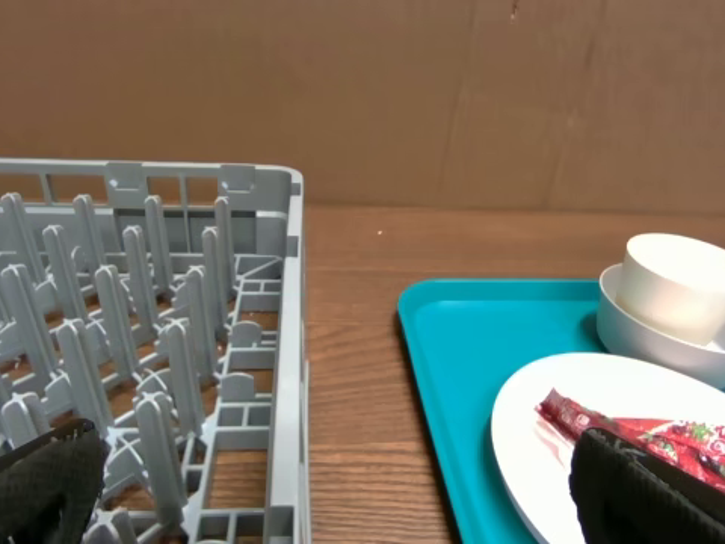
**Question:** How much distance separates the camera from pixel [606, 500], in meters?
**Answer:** 0.087m

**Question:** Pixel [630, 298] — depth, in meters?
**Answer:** 0.352m

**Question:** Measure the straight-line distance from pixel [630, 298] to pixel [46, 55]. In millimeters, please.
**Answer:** 601mm

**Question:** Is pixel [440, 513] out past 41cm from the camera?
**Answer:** no

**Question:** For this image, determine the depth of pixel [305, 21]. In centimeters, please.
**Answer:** 51.0cm

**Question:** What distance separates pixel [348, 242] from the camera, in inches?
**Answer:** 20.9in

